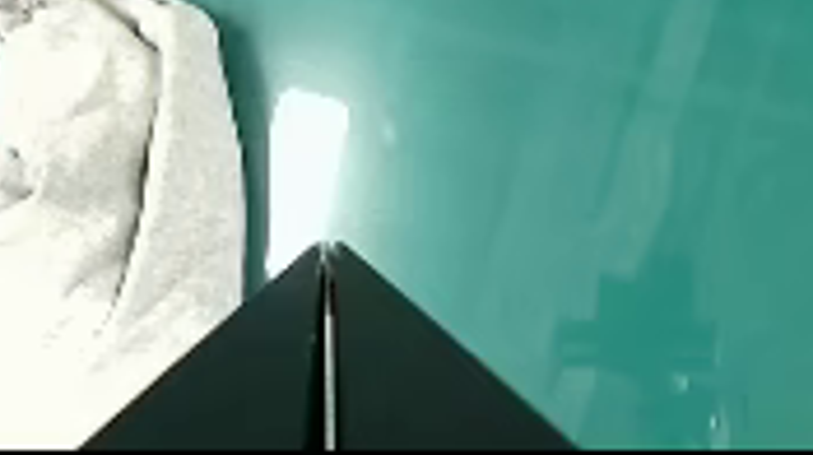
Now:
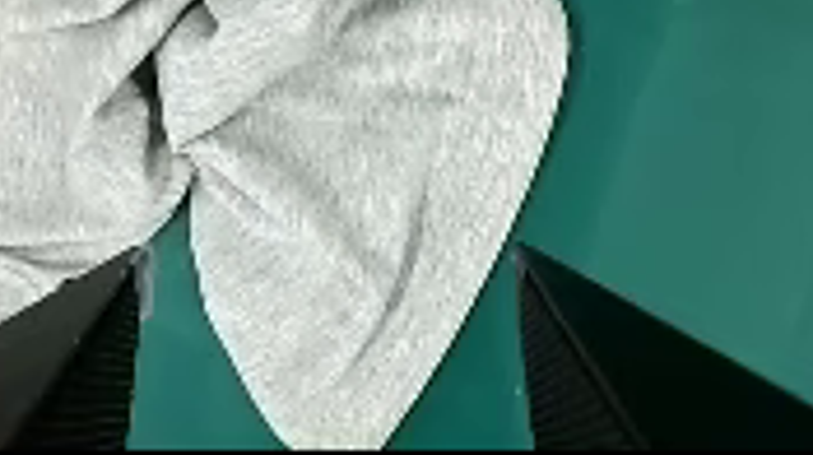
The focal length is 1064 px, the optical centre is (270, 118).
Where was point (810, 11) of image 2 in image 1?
out of view
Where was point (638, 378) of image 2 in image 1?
on the gripper
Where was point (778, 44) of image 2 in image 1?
out of view
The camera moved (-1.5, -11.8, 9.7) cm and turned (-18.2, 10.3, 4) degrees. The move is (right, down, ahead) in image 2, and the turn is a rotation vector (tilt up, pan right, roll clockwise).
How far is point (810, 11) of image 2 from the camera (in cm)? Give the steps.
Match in image 1: out of view, so can't triangulate
Estimated depth: about 38.3 cm
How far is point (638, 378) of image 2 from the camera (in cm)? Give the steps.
Match in image 1: it moves with the camera, so can't triangulate
Estimated depth: about 13.1 cm
